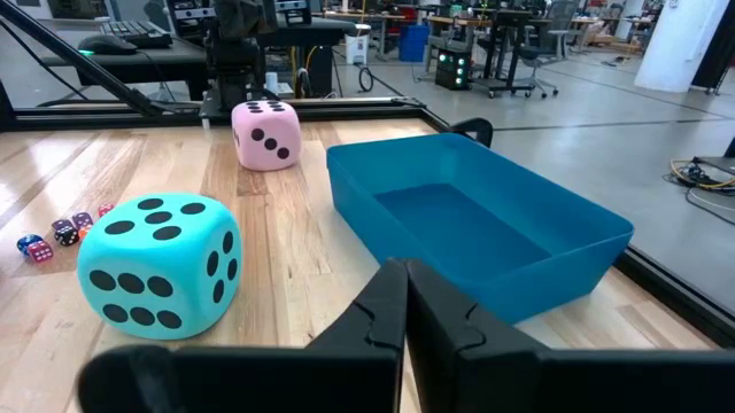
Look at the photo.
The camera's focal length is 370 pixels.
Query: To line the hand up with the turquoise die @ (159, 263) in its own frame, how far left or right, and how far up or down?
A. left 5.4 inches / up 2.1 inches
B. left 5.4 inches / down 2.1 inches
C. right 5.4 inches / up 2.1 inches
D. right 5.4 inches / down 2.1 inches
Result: B. left 5.4 inches / down 2.1 inches
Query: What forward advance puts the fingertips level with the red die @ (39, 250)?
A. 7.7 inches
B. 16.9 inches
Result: A. 7.7 inches
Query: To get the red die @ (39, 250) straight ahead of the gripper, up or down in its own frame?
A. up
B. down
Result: B. down
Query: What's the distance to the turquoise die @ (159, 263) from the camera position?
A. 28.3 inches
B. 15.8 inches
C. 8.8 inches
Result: C. 8.8 inches
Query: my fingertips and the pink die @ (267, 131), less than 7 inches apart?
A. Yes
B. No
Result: B. No
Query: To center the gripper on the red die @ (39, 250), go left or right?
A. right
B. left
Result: B. left
